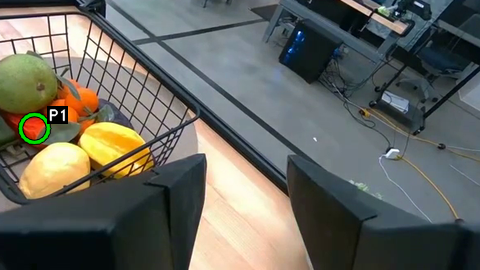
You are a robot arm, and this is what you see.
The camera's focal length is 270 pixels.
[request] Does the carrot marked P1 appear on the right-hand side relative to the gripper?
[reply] No
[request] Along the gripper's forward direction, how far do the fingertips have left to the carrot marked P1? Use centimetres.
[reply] 21.5 centimetres
